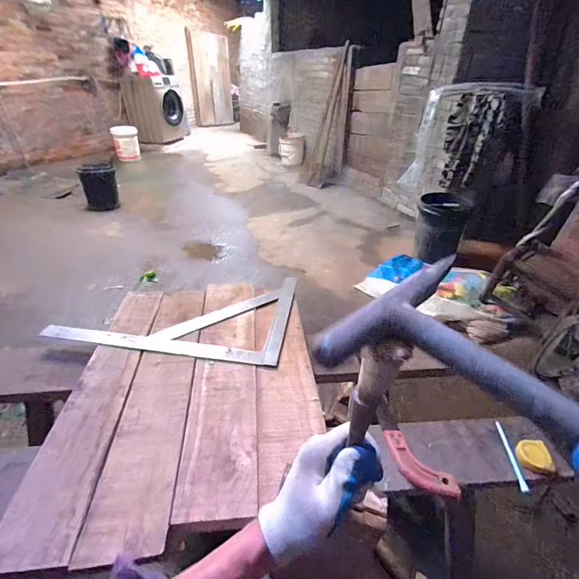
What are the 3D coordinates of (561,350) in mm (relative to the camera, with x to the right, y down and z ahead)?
(961, 214, 1197)

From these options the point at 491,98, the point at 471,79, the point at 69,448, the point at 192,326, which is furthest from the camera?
the point at 471,79

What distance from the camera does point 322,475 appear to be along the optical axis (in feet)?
1.007

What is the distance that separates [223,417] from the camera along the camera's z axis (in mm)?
668

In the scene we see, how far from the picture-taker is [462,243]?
2.245 meters

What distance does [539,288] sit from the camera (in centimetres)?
170.0

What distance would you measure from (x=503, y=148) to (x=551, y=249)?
2.779 ft

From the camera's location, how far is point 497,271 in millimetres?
1641

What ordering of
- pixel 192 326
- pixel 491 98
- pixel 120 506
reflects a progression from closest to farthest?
pixel 120 506, pixel 192 326, pixel 491 98

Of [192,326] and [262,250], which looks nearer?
[192,326]

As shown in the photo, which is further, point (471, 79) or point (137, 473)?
point (471, 79)

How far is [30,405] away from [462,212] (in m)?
2.142

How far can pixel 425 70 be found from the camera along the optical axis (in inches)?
93.39

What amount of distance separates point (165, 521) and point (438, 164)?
105.43 inches

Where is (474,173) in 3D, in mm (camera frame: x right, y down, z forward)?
(1200, -756, 2206)

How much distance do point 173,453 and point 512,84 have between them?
2662 millimetres

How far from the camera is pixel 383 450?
0.664 metres

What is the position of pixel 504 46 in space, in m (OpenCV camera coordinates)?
(1.326, -1.500, 2.093)

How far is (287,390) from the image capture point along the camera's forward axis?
72.7cm

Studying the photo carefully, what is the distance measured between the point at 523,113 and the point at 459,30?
0.655m

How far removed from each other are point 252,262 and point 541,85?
2.077 metres

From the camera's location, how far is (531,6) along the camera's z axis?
1954mm

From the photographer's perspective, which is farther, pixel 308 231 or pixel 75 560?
pixel 308 231
